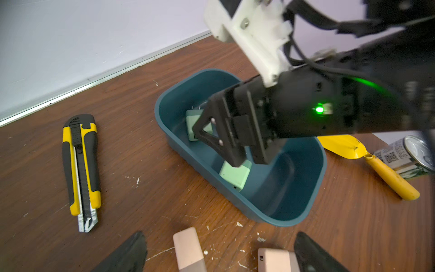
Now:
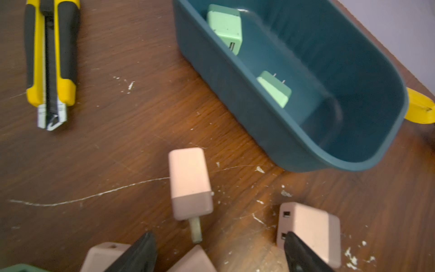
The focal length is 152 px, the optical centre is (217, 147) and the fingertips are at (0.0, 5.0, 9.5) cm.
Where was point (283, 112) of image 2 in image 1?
[240, 196]
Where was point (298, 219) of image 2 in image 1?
[268, 261]
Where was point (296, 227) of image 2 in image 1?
[267, 268]
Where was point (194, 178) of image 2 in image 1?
[192, 251]
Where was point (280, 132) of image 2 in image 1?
[243, 204]
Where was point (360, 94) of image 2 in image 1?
[300, 152]
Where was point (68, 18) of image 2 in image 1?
[91, 144]
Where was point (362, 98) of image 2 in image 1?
[302, 155]
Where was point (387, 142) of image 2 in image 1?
[313, 197]
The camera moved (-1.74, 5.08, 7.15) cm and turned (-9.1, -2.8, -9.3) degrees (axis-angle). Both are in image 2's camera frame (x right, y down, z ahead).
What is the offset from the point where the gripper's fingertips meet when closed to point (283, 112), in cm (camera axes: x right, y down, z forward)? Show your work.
Match in image 1: (240, 196)
Lens distortion: small, but non-square pixels can throw off triangulation
Depth: about 11.0 cm
Right of the camera = (x - centre x) * depth / focal length = (283 - 217) * 11.0 / 152 = 4.8 cm
Down from the camera = (y - centre y) * depth / focal length = (112 - 147) * 11.0 / 152 = -2.5 cm
From the fingertips = (right, down, depth) - fingertips = (4.8, -2.5, 11.0) - (0.0, 5.0, 9.5) = (4.8, -7.5, 1.5) cm
Would closing now pinch that exact spot? no
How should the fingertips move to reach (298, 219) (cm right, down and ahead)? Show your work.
Match in image 1: (268, 261)
Lens distortion: small
With the camera's turn undone = (268, 261) rotated by (9.1, 2.8, 9.3) degrees = (255, 235)
Shift in x = 255 - 298 = -43 px
Pixels from centre = 255 - 217 = 38 px
Depth = (focal length * move right - pixels from centre * move ahead) / shift = (152 * (-1.74) - 38 * 7.15) / (-43) = (-264.48 - 271.7) / (-43) = -536.18 / (-43) = 12.5 cm
Right of the camera: about 6.6 cm
Down from the camera: about 5.4 cm
From the fingertips = (right, down, depth) - fingertips = (6.6, 5.4, 12.5) - (0.0, 5.0, 9.5) = (6.6, 0.4, 3.0) cm
Would closing now pinch that exact spot? no
